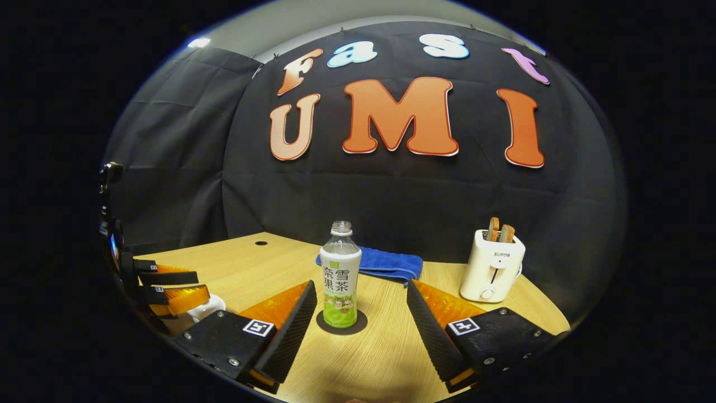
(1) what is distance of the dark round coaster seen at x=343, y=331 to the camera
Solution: Looks like 21.2 cm.
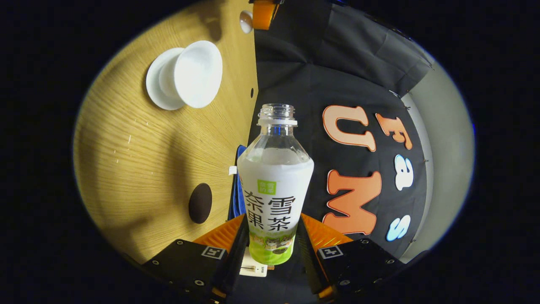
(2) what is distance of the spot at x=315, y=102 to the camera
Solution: Looks like 59.9 cm.
